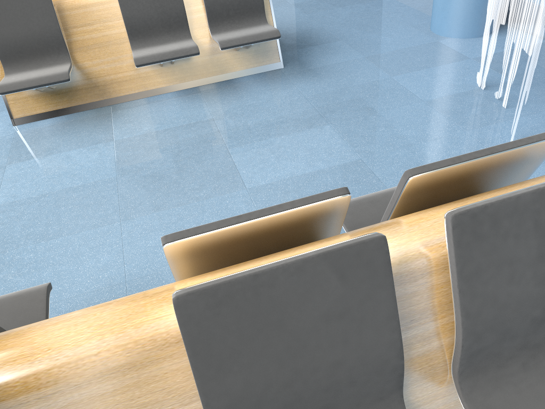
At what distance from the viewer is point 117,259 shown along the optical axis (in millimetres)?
2411

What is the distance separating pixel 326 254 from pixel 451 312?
17.4 inches

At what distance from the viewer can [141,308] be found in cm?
110

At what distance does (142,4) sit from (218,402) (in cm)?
344

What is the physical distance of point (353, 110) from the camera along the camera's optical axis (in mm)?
3423

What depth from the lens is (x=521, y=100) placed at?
2.60 meters

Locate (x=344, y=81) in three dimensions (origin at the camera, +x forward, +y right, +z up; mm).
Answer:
(3833, 581, 1001)

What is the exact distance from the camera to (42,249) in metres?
2.53

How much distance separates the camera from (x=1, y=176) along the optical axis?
3166mm

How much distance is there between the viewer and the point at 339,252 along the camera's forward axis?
1040mm

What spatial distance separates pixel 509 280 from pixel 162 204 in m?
2.00

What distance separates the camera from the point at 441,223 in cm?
123

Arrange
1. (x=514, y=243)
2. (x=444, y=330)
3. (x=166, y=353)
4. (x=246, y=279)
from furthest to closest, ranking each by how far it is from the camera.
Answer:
(x=444, y=330), (x=514, y=243), (x=166, y=353), (x=246, y=279)

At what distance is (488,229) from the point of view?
1121 millimetres

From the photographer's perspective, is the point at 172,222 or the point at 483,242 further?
the point at 172,222

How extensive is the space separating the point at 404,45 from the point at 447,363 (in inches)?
144

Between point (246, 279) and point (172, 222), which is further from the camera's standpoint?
point (172, 222)

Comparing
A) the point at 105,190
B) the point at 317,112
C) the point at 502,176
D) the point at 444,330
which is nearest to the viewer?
the point at 444,330

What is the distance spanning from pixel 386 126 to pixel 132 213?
1.75m

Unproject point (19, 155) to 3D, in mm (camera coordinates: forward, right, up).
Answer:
(3369, -1806, 348)

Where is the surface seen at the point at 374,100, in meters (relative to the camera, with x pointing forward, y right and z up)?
(3.52, 0.76, 0.78)

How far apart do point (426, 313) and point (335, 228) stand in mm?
330

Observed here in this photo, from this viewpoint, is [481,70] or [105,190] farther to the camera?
[481,70]
